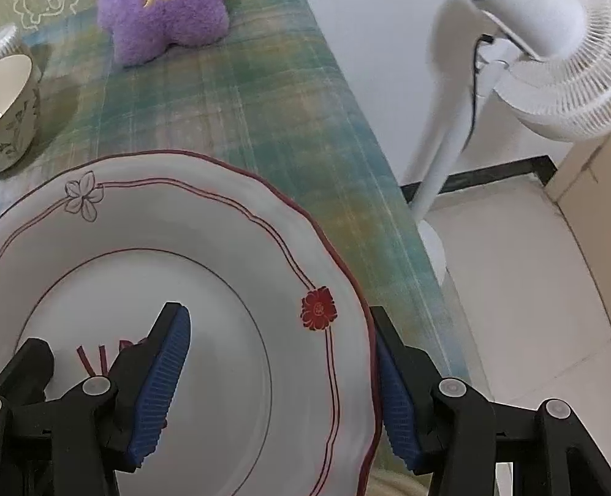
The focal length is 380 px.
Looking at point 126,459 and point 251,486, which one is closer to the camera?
point 126,459

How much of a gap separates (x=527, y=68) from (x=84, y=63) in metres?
0.544

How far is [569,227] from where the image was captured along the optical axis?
1029 millimetres

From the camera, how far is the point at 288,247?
11.9 cm

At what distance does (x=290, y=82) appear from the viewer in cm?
28.6

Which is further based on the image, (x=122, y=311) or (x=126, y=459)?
(x=122, y=311)

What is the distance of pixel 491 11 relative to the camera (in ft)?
1.092

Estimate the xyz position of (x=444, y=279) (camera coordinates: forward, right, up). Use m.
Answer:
(0.989, 0.382, -0.090)

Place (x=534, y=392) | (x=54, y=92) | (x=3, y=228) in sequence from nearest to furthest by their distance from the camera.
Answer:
(x=3, y=228) → (x=54, y=92) → (x=534, y=392)

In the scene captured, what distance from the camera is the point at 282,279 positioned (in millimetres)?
119

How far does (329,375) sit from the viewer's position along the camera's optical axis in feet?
0.337

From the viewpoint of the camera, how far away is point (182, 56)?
0.308m

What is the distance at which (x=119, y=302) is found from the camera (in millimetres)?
136

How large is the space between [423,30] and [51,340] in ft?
2.104

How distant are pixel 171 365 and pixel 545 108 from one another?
493 mm

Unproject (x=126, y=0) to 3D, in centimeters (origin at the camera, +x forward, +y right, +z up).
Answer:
(25.5, -15.6, 21.8)

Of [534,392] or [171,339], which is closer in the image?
[171,339]

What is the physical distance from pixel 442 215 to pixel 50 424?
3.646 ft

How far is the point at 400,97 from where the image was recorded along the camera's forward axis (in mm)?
669

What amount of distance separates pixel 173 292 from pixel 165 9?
0.272 m

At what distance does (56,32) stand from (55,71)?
0.281 ft

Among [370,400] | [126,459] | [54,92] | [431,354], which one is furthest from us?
[54,92]

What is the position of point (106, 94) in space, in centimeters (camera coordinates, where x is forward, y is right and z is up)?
(29.0, -18.1, 13.9)
